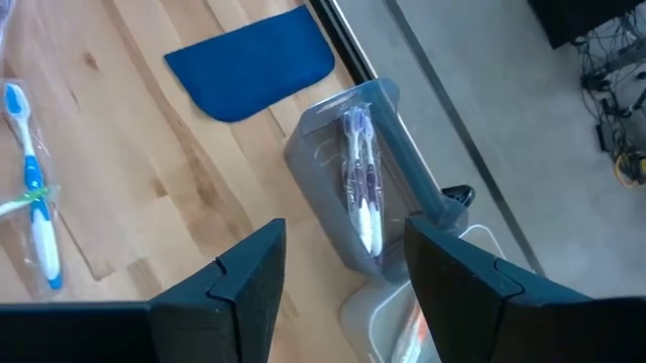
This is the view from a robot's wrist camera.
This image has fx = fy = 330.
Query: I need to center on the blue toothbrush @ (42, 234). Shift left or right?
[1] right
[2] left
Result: 2
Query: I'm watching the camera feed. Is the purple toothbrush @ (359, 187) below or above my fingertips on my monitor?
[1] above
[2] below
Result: 1
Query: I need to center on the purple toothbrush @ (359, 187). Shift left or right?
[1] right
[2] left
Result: 1
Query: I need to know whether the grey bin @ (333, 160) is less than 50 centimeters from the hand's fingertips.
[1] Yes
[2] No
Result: 1
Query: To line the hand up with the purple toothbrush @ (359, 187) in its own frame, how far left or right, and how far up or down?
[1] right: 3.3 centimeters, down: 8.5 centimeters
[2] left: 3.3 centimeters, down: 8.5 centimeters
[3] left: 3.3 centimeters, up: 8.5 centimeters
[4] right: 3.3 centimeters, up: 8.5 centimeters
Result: 1
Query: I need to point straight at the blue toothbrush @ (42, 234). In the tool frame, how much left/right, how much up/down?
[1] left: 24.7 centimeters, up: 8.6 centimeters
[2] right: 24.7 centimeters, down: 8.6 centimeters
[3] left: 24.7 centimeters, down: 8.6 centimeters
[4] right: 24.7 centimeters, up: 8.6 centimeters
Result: 3
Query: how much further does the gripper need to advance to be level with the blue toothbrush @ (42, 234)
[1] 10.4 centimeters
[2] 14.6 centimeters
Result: 2
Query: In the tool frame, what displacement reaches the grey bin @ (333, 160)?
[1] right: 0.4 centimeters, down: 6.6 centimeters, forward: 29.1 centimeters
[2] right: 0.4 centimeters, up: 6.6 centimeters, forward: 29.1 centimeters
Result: 1
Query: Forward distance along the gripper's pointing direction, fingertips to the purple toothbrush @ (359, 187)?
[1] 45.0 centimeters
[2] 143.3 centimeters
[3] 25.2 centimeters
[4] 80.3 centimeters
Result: 3
